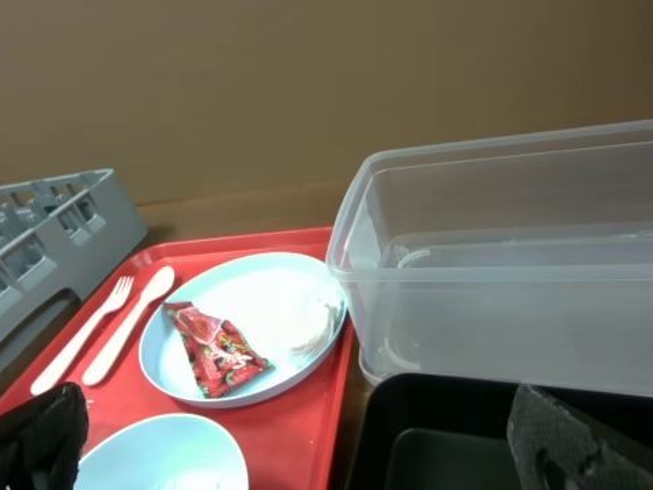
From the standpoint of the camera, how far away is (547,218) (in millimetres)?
390

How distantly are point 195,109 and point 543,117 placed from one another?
442mm

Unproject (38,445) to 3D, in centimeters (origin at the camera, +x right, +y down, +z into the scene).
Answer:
(-5.1, 3.6, 7.5)

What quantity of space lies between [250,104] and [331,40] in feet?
0.44

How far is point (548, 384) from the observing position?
0.27m

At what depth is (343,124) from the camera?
573 millimetres

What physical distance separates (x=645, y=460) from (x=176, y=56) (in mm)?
621

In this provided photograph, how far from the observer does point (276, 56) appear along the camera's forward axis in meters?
0.54

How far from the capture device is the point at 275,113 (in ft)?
1.91

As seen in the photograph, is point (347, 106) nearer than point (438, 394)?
No

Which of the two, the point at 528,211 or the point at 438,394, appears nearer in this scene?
the point at 438,394

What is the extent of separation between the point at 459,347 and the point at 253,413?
150 mm

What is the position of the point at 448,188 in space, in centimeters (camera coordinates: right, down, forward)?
(10.5, -4.9, 39.2)

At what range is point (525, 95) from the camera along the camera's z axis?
1.687ft

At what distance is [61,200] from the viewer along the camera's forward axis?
23.56 inches

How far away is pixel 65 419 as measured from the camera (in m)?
0.08

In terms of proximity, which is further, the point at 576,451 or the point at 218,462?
the point at 218,462

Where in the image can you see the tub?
(547, 259)
